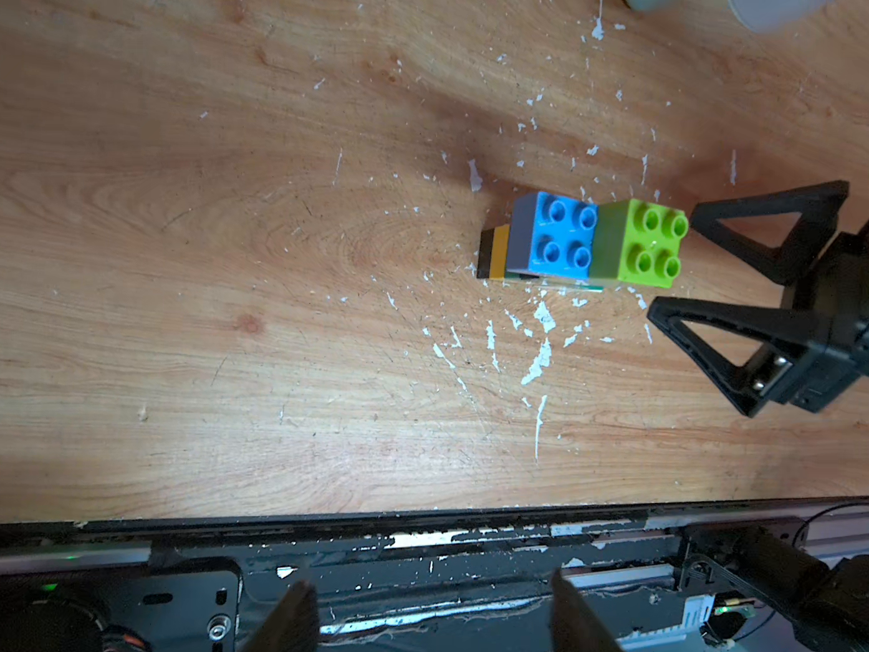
Measured left/right from the fingertips, the blue brick sits 5.5 cm right.
The fingertips would come level with the blue brick after a forward move of 12.3 cm.
From the wrist cam's viewpoint, getting the tool on the blue brick means going up.
